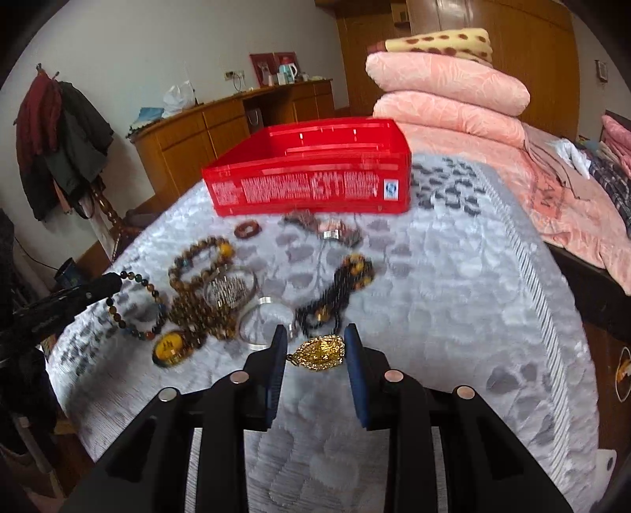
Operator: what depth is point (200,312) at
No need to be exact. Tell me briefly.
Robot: Point (200,312) has a depth from the camera of 18 cm.
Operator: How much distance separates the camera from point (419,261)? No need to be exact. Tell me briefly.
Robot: From where the picture was taken, point (419,261) is about 20 cm away.
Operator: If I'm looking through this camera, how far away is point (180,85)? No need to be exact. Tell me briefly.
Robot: The distance between the lens and point (180,85) is 114 cm.
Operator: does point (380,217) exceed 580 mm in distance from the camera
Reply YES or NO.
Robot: NO
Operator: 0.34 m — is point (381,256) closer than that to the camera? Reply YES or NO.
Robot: YES
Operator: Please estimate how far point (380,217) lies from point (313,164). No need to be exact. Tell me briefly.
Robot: Point (313,164) lies at a distance from point (380,217) of about 9 cm.
